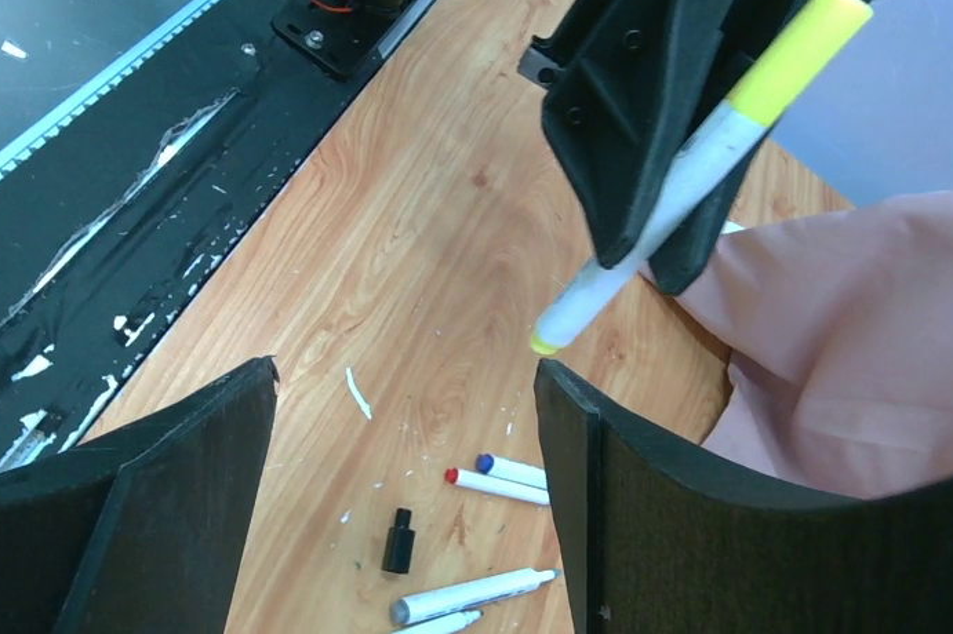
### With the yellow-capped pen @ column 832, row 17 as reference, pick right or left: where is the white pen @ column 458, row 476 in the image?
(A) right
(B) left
(B) left

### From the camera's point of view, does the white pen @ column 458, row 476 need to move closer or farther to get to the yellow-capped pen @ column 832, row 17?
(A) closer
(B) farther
(A) closer

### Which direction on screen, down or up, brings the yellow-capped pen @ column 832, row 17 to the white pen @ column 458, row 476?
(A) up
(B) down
(B) down

